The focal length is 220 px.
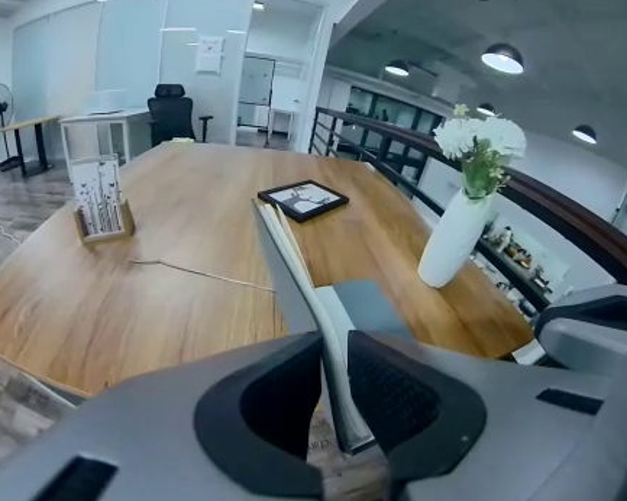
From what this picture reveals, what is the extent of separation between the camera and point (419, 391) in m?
0.07

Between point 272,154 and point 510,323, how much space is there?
97.4 centimetres

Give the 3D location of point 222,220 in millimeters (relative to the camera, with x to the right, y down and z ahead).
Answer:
(-189, -59, 436)

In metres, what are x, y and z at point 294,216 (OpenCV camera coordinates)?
(-0.042, -0.075, 0.478)

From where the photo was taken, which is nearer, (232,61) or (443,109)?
(232,61)

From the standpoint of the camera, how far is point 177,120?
2043 millimetres

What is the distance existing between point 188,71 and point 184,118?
85.6 centimetres

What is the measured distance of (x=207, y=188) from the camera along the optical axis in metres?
0.53

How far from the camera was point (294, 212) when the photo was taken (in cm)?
49.0

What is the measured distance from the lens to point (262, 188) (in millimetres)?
588

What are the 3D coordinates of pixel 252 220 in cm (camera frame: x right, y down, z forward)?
(-12.9, -6.2, 45.3)

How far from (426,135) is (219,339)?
0.99m

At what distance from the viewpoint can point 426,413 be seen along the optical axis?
0.06 meters

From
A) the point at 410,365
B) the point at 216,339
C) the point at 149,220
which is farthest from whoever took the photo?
the point at 149,220

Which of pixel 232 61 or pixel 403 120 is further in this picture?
pixel 403 120

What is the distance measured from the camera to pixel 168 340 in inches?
8.92

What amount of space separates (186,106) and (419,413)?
305.1 cm

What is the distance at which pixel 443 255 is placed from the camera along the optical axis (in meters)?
0.33

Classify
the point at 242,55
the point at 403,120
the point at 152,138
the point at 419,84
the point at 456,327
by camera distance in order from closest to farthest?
the point at 456,327 → the point at 152,138 → the point at 242,55 → the point at 419,84 → the point at 403,120

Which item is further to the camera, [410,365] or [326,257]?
[326,257]

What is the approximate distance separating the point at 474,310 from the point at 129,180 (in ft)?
2.91

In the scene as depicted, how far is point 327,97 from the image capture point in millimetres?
4785

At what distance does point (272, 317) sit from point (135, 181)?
1.869ft
